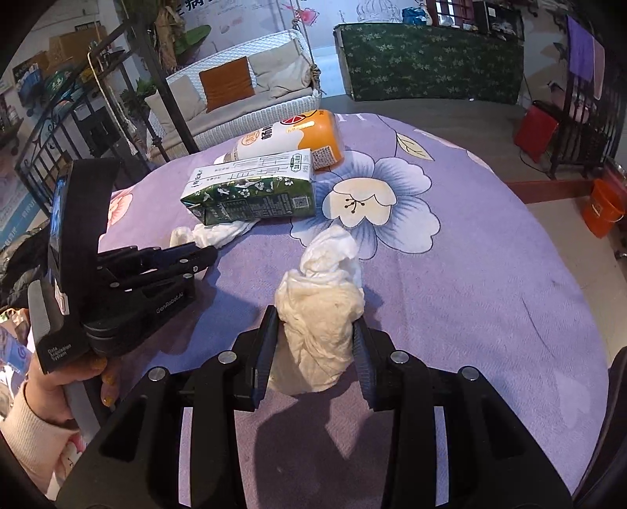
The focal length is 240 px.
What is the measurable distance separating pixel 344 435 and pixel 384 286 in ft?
0.336

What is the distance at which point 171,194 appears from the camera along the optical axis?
0.301m

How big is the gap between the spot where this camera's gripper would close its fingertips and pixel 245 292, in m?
0.082

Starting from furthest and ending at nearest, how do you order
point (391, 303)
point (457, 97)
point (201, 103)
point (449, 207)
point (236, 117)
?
point (457, 97), point (201, 103), point (236, 117), point (449, 207), point (391, 303)

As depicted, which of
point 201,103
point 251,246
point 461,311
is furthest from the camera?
point 201,103

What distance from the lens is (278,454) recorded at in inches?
4.03

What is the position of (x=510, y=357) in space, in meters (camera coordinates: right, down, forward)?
(0.117, 0.062, 0.099)

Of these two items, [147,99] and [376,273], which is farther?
[147,99]

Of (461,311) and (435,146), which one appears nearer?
(461,311)

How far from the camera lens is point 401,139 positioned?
247 mm

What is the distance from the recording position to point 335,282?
10.8 centimetres

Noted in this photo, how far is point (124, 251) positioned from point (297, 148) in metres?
0.183

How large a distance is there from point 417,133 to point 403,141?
0.096 ft

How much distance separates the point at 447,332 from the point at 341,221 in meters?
0.125

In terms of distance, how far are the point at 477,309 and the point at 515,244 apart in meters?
0.070

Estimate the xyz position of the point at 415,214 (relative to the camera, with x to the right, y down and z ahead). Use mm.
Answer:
(83, -33, 187)

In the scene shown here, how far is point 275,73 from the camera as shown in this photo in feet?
4.007

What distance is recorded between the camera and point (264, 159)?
196 mm

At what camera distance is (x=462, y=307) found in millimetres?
133

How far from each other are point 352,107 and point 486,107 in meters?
1.264

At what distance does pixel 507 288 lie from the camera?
126 mm

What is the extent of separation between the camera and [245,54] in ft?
3.943

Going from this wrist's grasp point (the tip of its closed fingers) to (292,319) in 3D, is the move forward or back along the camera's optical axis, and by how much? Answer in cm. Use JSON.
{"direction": "back", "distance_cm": 2.3}

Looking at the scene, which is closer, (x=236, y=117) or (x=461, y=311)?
(x=461, y=311)

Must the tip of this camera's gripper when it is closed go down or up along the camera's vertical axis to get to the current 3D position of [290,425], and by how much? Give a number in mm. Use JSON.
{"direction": "down", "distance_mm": 64}

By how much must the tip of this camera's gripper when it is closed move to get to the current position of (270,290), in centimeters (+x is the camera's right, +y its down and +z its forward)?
(-3.6, -0.8, 5.5)

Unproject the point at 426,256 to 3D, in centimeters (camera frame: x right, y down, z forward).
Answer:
(8.2, 0.2, 16.5)
